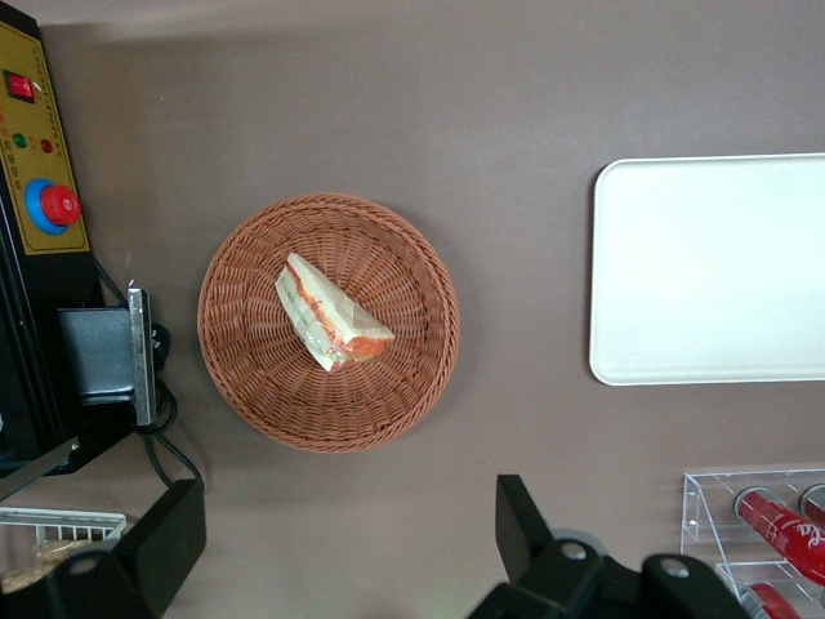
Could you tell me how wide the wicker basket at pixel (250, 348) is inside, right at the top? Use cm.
~27.4 cm.

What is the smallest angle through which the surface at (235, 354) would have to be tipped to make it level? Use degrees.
~59 degrees.

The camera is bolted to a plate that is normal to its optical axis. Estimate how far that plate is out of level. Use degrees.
~10 degrees.

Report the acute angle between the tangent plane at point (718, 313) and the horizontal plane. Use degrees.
~0 degrees.

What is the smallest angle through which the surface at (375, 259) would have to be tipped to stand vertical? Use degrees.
~87 degrees.

